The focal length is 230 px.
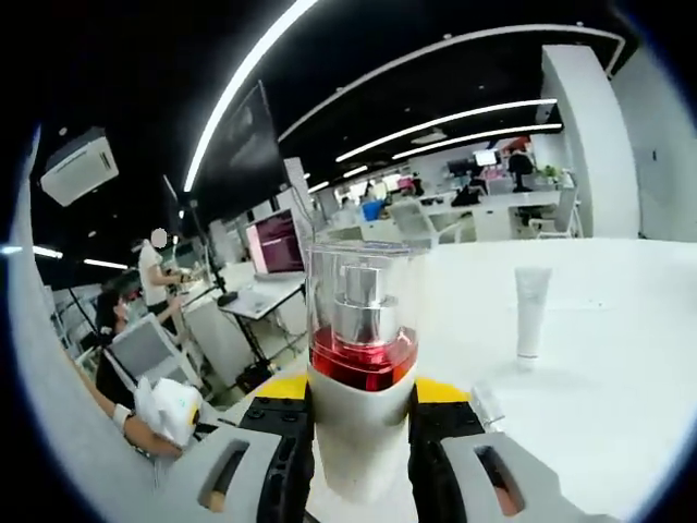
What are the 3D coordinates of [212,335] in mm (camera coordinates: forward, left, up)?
(1418, 1124, -462)

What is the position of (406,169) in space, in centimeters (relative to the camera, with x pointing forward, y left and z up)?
(523.6, -108.2, 257.3)

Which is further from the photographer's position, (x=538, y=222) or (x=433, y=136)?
(x=433, y=136)

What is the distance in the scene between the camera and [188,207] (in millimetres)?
1185

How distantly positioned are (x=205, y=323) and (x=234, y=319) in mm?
246

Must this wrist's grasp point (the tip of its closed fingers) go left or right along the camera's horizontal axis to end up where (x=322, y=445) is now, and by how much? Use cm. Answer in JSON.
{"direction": "left", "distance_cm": 3.2}

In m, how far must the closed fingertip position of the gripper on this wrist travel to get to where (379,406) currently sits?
0.049

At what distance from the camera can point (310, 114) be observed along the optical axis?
284.1 centimetres

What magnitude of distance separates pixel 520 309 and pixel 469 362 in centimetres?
15.2

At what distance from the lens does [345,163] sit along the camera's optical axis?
5.176 metres

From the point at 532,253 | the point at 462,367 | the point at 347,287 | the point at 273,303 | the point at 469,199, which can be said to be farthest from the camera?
the point at 469,199

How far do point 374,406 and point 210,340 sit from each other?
181.0 cm

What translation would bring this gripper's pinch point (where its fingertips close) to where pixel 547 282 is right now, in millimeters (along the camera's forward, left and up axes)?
(119, -245, 42)

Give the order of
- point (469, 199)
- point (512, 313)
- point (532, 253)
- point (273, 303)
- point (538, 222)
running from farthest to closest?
point (469, 199)
point (538, 222)
point (532, 253)
point (273, 303)
point (512, 313)

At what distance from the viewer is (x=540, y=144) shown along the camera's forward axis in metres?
3.483

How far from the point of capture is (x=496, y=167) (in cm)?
385.7

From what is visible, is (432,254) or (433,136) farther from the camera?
(433,136)

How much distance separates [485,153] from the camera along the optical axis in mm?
3860

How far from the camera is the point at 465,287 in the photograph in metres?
0.661

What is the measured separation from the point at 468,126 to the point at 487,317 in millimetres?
5556

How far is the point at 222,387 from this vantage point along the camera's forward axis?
151.9 cm

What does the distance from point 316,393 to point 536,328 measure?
0.335 metres

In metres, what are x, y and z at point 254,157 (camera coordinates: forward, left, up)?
(0.567, 0.323, 0.344)

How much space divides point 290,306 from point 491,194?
10.373ft

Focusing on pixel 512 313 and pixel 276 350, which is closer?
pixel 512 313

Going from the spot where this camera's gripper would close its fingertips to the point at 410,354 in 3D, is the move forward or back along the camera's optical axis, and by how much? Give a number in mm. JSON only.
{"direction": "back", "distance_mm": 42}

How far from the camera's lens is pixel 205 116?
1.696 m
